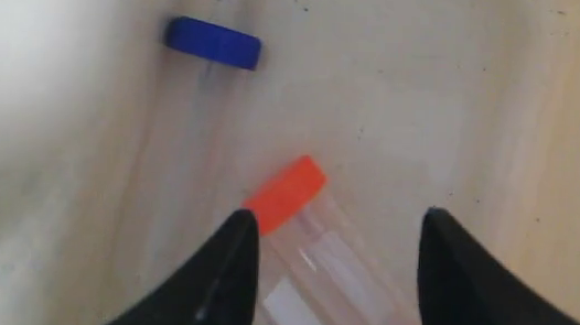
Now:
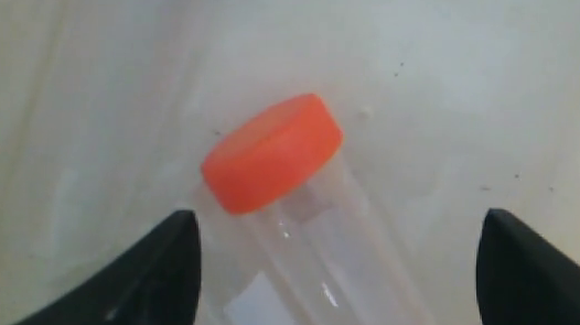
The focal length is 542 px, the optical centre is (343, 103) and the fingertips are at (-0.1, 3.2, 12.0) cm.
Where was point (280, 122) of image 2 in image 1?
[284, 170]
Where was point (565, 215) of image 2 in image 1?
[486, 214]
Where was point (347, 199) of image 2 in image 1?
[333, 219]
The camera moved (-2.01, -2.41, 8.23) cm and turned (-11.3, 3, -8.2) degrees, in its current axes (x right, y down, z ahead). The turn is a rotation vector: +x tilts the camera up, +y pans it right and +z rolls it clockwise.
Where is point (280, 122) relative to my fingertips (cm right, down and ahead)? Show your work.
Same point in image 1: (284, 170)
Lens distortion: small
With the camera's turn undone = (284, 170) rotated by (11.3, -3, 8.2) degrees = (254, 52)
Parallax in y = 52 - 122 = -70 px
Pixels from centre = 52 - 103 = -51 px
Depth = (focal length * move down - pixels from centre * move ahead) / parallax = (542 * (-2.41) - (-51) * 8.23) / (-70) = (-1306.22 - (-419.73)) / (-70) = -886.49 / (-70) = 12.7 cm
Right of the camera = (x - centre x) * depth / focal length = (280 - 343) * 12.7 / 542 = -1.5 cm
Down from the camera = (y - centre y) * depth / focal length = (122 - 103) * 12.7 / 542 = 0.4 cm
Offset = (right, down, depth) - fingertips = (-1.5, 0.4, 12.7) - (-0.1, 3.2, 12.0) = (-1.4, -2.8, 0.7) cm
Would closing now pinch that exact spot? no
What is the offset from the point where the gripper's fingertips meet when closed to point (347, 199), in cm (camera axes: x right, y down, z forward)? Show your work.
Same point in image 1: (333, 219)
Lens distortion: small
With the camera's turn undone = (333, 219) rotated by (11.3, -3, 8.2) degrees = (296, 106)
Parallax in y = 106 - 199 = -93 px
Pixels from centre = 106 - 103 = 3 px
Depth = (focal length * move down - pixels from centre * move ahead) / parallax = (542 * (-2.41) - 3 * 8.23) / (-93) = (-1306.22 - 24.69) / (-93) = -1330.91 / (-93) = 14.3 cm
Right of the camera = (x - centre x) * depth / focal length = (347 - 343) * 14.3 / 542 = 0.1 cm
Down from the camera = (y - centre y) * depth / focal length = (199 - 103) * 14.3 / 542 = 2.5 cm
Offset = (right, down, depth) - fingertips = (0.1, 2.5, 14.3) - (-0.1, 3.2, 12.0) = (0.2, -0.7, 2.3) cm
Would closing now pinch that exact spot? no
